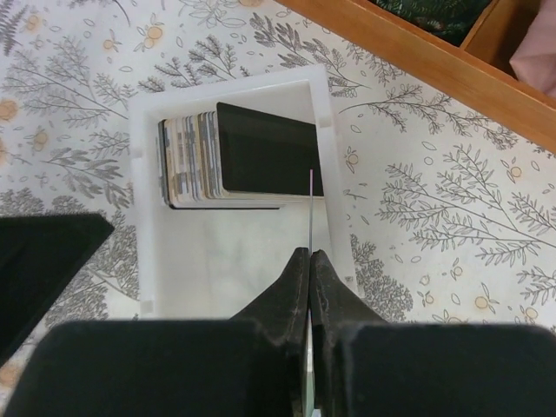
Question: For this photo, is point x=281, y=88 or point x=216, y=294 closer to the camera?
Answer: point x=281, y=88

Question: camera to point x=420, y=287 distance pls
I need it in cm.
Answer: 25.8

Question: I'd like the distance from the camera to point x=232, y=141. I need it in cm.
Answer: 22.3

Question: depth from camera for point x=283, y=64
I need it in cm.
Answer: 29.9

